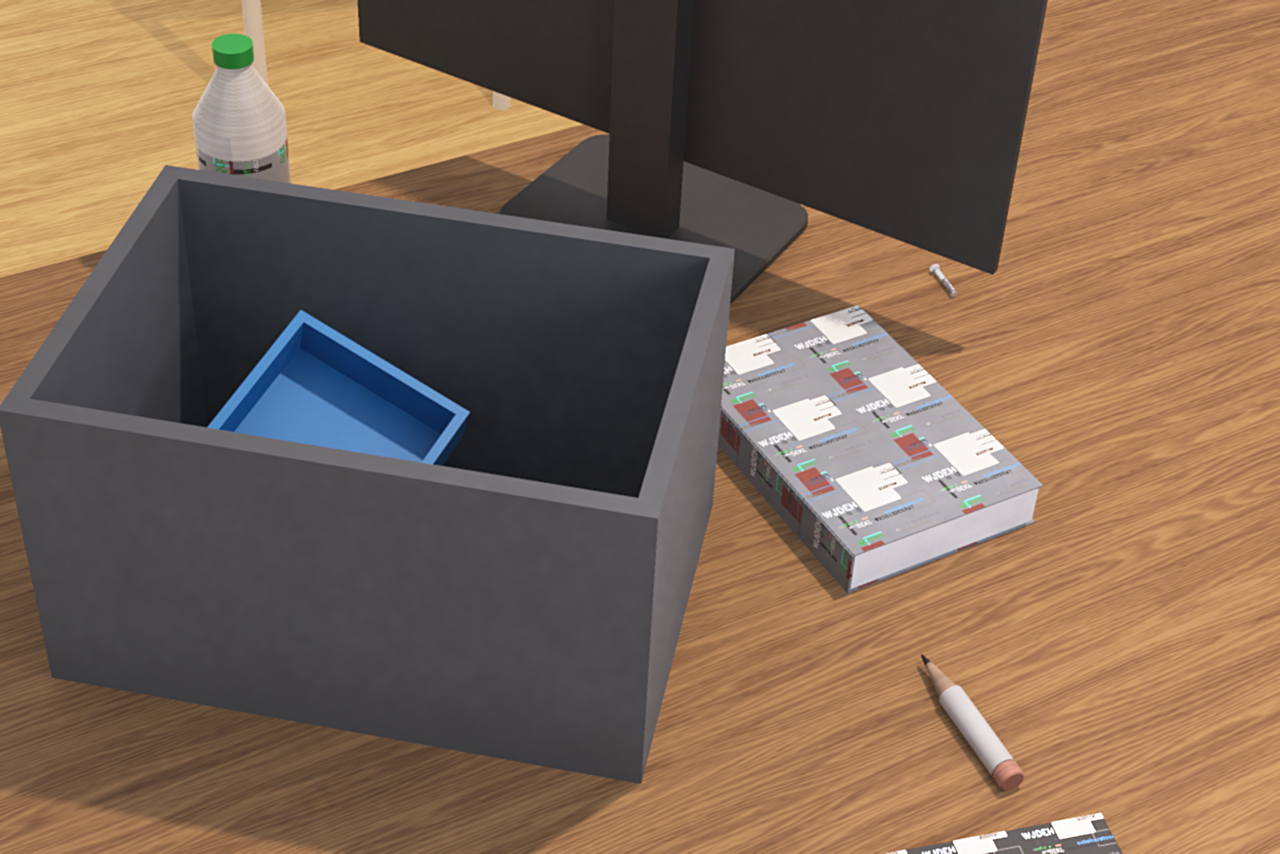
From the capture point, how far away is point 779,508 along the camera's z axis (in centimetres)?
145.7

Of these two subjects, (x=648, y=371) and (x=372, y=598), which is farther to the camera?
(x=648, y=371)

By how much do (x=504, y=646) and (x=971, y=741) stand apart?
0.30 metres

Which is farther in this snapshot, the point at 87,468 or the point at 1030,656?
the point at 1030,656

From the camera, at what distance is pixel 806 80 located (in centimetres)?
156.2

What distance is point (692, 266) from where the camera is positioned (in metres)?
1.32

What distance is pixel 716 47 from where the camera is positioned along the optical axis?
1.59 metres

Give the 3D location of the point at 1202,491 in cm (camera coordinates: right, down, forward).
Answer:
(40.5, 4.6, 149.9)

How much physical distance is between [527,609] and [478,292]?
265mm

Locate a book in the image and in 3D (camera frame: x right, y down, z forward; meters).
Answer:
(865, 450), at (0.158, 0.017, 1.464)

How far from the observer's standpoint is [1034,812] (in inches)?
49.83

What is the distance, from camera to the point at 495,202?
5.719ft

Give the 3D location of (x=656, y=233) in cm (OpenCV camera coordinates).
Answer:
(1.3, -15.7, 169.2)

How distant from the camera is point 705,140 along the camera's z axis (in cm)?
164.6

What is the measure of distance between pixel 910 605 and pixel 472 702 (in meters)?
0.32

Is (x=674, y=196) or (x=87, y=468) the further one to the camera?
(x=674, y=196)

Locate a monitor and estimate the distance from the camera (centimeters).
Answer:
(754,112), 160.5 centimeters

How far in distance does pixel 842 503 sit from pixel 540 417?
0.21m

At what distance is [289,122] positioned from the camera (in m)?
3.27
